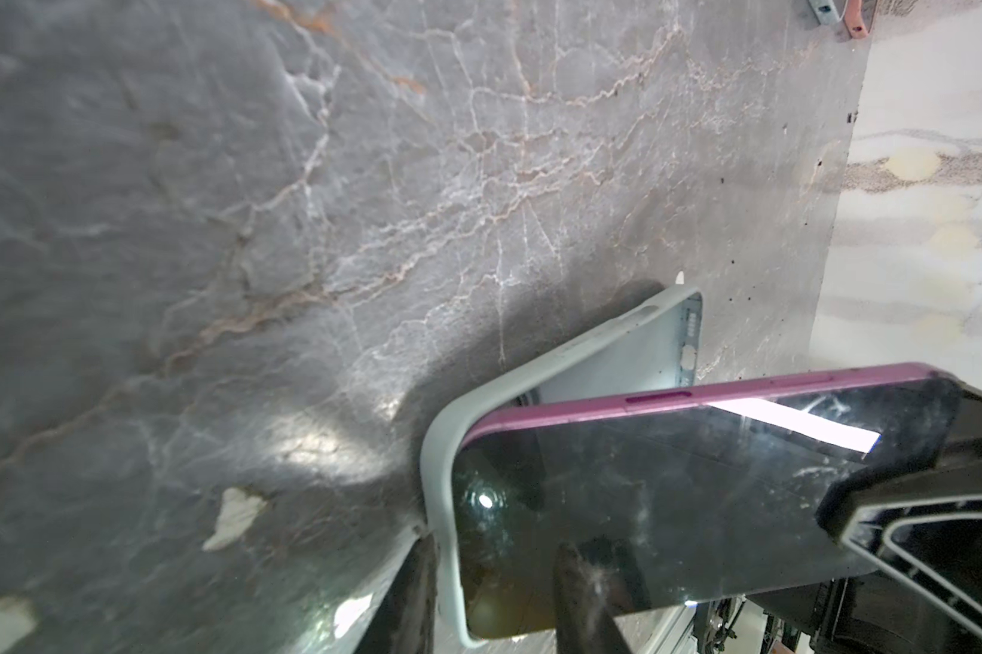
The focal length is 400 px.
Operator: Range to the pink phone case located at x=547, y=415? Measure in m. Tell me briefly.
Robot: 0.098 m or so.
